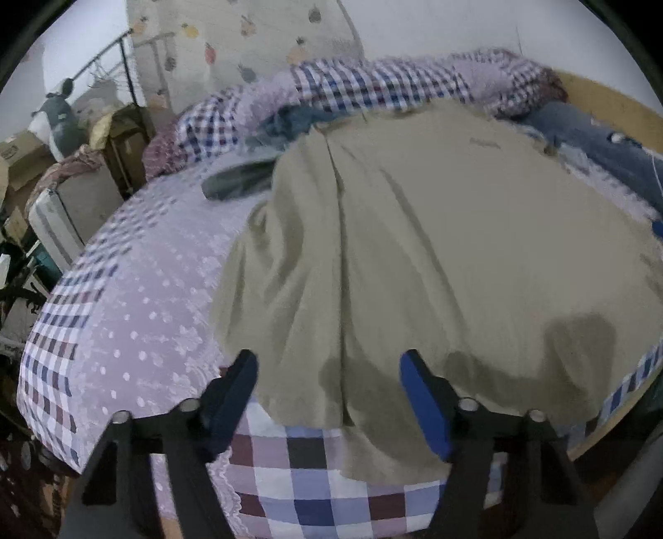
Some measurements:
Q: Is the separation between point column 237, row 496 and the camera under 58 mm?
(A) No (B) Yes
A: A
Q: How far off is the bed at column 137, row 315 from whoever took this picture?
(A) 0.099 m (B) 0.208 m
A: B
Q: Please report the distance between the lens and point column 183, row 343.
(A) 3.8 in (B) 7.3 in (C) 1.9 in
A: B
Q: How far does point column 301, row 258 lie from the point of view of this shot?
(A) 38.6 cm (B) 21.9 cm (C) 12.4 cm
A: B
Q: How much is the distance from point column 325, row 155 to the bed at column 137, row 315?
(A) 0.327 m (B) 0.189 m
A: A
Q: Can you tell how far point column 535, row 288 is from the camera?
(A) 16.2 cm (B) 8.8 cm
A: A
